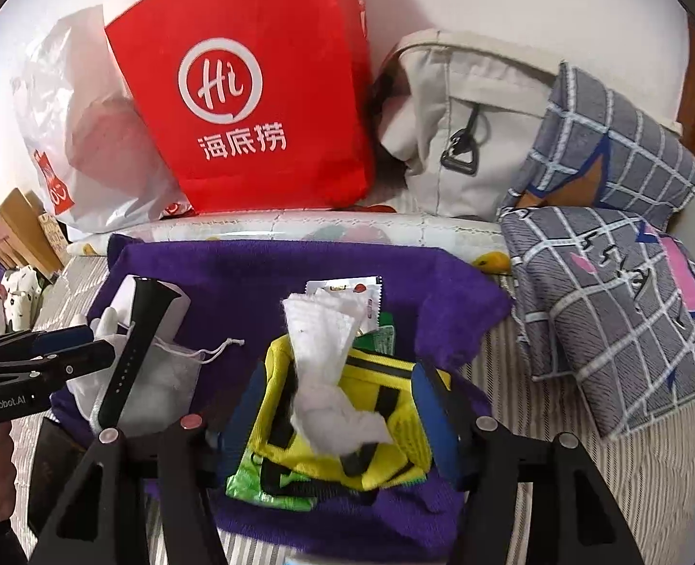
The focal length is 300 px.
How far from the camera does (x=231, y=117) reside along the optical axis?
0.731ft

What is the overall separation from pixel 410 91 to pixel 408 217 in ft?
0.380

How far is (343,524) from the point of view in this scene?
12.1 centimetres

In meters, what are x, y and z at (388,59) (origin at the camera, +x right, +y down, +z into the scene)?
(0.039, -0.206, 0.214)

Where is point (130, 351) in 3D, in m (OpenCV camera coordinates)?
(-0.174, 0.055, 0.187)

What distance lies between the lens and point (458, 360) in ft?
0.523

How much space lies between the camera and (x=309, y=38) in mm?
164

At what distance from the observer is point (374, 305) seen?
0.220 meters

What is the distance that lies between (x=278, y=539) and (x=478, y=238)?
0.244 m

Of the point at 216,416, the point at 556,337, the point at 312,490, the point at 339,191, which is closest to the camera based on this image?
the point at 216,416

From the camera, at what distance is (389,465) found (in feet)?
0.391

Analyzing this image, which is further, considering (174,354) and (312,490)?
(174,354)

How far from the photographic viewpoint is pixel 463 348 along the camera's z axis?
167 millimetres

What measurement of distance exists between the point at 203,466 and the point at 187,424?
15 millimetres

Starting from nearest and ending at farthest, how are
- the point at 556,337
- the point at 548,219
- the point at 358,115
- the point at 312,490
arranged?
the point at 312,490 < the point at 556,337 < the point at 548,219 < the point at 358,115

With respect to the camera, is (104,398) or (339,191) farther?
(339,191)

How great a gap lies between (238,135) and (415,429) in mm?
271

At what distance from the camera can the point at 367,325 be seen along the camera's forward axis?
0.207 meters

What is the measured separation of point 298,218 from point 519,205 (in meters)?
0.192

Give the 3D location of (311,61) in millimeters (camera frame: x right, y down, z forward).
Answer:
(-26, -170, 180)

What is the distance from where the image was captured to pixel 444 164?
0.770 feet

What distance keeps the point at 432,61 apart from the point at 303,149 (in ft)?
0.451

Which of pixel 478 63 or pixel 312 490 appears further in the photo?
pixel 478 63
